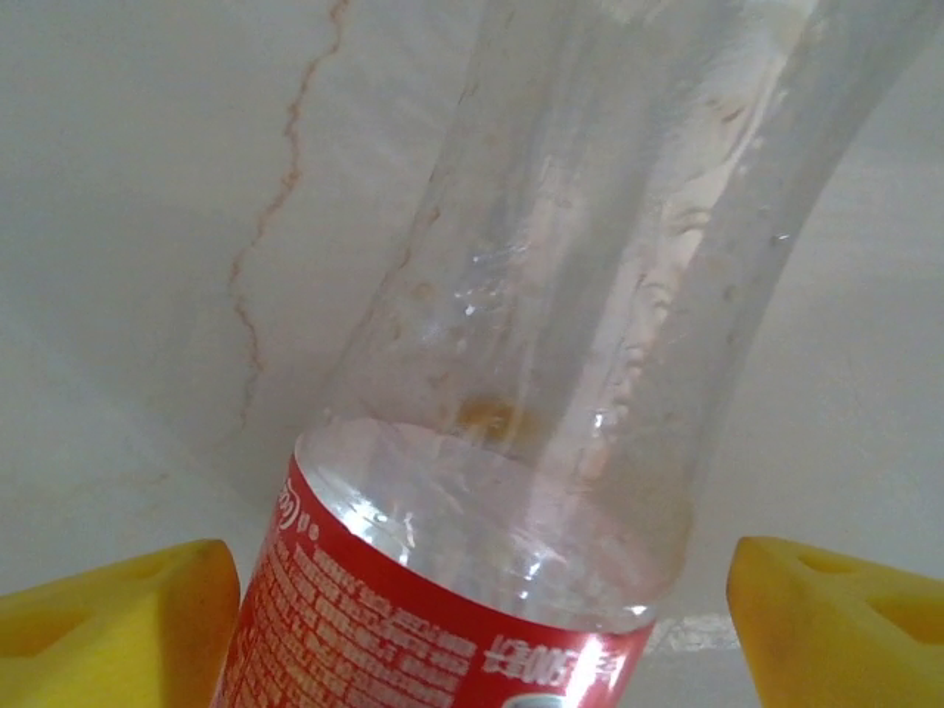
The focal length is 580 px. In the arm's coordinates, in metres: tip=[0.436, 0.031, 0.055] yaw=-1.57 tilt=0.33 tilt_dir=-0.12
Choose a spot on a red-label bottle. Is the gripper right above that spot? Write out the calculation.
Red-label bottle: at (516, 370)
Spot straight below the gripper: (482, 568)
Error right in the image: about 0.008 m
Error up in the image: about 0.029 m
Image right, in the arm's axes = (cos(yaw), sin(yaw)) = (cos(-1.57), sin(-1.57)) = (0.001, -1.000)
Image up, in the arm's axes = (-sin(yaw), cos(yaw)) = (1.000, 0.001)
Move = error right * image right + error up * image up = 0.008 * (0.001, -1.000) + 0.029 * (1.000, 0.001) = (0.029, -0.008) m
New position = tip + move = (0.436, 0.031) + (0.029, -0.008) = (0.465, 0.023) m
Distance to move = sqrt(0.029^2 + (-0.008)^2) = 0.030 m
Lined up (within 0.02 m)? 0.030 >= 0.02, so no
